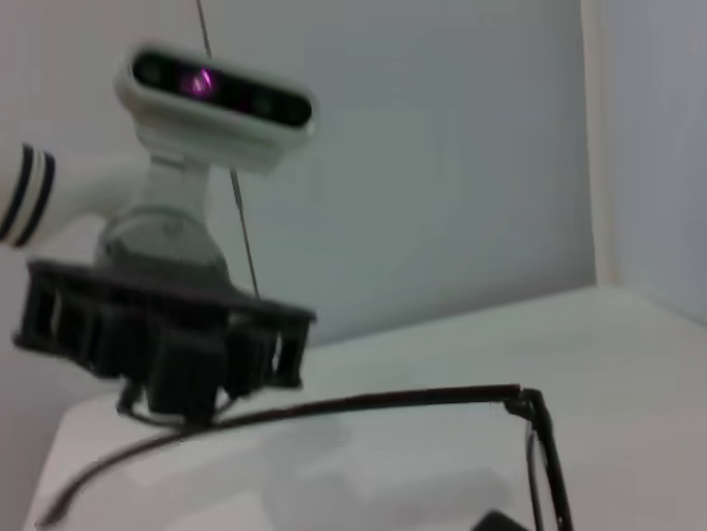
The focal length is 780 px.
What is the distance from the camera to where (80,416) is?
2.424 feet

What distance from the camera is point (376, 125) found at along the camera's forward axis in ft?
2.50

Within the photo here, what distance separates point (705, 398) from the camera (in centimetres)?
61.2

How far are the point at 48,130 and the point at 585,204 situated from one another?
548mm

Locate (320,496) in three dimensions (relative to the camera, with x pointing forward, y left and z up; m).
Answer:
(0.562, 0.024, -0.166)

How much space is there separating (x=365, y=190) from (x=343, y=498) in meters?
0.33

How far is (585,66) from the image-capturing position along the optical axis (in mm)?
798

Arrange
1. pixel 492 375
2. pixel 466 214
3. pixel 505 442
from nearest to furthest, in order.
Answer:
pixel 505 442 < pixel 492 375 < pixel 466 214

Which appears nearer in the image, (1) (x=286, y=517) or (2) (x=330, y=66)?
(1) (x=286, y=517)

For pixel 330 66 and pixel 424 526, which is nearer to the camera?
pixel 424 526

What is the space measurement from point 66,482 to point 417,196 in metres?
0.42

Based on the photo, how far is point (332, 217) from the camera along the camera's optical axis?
0.78m

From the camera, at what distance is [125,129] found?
705 millimetres

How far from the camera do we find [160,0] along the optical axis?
0.68m

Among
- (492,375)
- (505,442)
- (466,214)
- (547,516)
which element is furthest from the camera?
(466,214)

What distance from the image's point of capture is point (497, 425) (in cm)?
62.3

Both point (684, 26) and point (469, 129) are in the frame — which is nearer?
point (684, 26)

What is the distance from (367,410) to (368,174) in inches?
9.45

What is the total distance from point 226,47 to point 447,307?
35.7 cm

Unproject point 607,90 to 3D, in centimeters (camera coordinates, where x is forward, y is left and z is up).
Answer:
(77.9, -25.2, 17.4)

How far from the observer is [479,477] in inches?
21.94

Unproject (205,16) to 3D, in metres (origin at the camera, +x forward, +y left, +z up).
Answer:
(0.691, 0.131, 0.220)

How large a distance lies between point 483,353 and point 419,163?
0.658 feet
